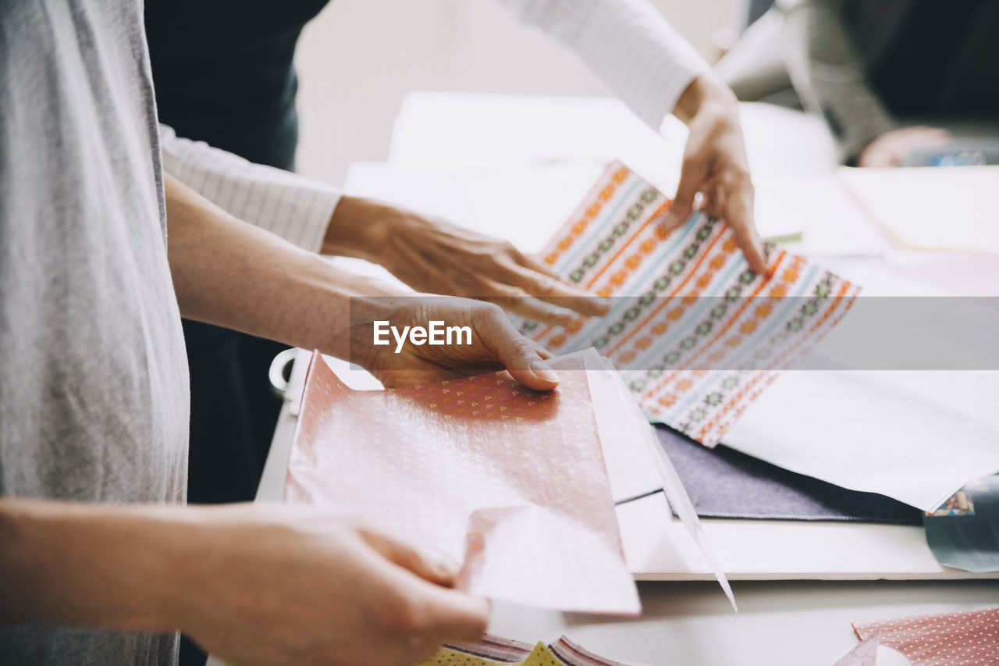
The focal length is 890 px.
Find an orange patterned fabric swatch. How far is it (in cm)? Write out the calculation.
Location: (474, 481)
Edge pixels: (303, 409), (620, 544)
Span in pixels = √((620 - 303)² + (544 - 409)²) = 345 px
Real span ≈ 17.0 cm
Depth = focal length · real span / span in pixels = 890 · 17.0 / 345 = 43.9 cm
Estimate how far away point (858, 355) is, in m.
0.666
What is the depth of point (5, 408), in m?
0.382
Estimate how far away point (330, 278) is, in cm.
58.6
